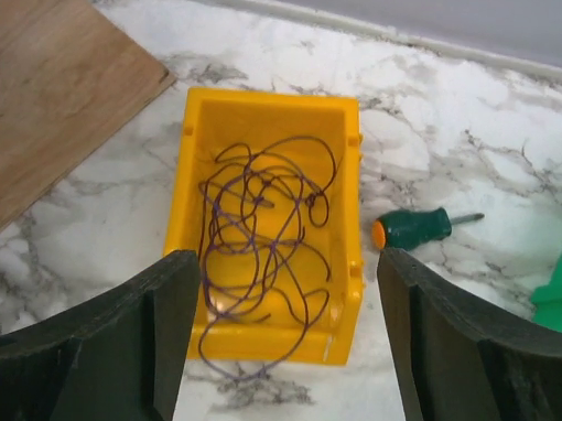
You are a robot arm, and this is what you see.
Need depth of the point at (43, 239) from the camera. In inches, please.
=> approx. 13.7 inches
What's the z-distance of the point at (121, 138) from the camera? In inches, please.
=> approx. 14.8 inches
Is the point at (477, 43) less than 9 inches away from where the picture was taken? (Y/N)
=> N
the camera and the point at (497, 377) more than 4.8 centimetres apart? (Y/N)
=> Y
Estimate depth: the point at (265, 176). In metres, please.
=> approx. 0.355 metres
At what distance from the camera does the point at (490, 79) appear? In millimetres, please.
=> approx. 399 millimetres
